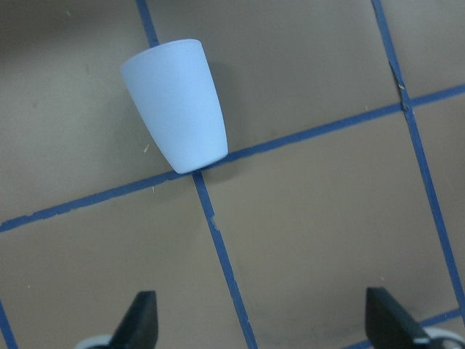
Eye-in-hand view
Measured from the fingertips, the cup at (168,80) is 8 inches away.
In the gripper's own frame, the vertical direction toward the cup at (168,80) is up.
